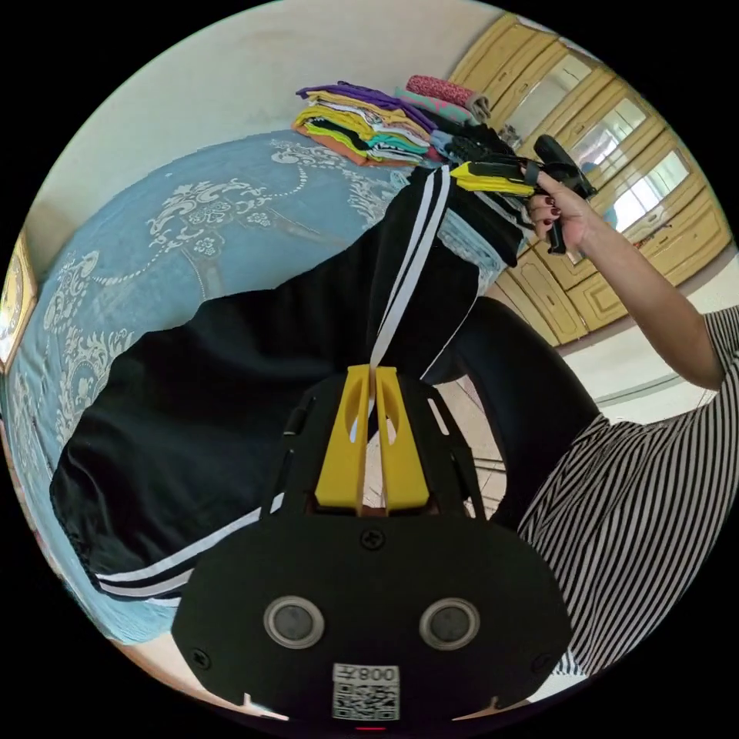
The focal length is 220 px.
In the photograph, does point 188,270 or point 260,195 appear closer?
point 188,270

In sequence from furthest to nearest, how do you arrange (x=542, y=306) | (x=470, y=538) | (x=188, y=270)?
(x=542, y=306), (x=188, y=270), (x=470, y=538)

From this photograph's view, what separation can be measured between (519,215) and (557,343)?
1425 mm

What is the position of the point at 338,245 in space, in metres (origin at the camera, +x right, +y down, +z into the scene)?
(-0.067, -0.265, 0.392)

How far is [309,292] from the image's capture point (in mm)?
295

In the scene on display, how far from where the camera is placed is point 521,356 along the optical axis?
1.229ft

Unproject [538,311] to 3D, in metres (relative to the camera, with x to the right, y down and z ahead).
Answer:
(1.416, -0.554, 1.474)

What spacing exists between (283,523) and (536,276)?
6.525ft

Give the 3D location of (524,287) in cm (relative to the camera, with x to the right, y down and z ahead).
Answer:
(125.2, -72.9, 143.0)

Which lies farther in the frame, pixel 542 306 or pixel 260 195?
pixel 542 306

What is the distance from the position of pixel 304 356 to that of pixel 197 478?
21.0 centimetres

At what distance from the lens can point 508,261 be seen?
1.637 ft

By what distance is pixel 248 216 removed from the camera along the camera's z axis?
35.4cm

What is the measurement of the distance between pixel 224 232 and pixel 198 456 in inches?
16.74

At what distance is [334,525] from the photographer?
50mm

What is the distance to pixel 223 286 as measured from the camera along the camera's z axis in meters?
0.30

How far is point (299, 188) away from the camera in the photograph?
42.3 cm

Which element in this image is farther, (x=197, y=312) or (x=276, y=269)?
(x=276, y=269)

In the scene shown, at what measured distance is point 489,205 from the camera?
60.9 cm

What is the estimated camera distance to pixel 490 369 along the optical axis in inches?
16.28

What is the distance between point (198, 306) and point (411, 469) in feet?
1.29

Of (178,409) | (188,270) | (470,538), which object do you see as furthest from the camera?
(188,270)

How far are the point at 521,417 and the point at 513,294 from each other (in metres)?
1.69
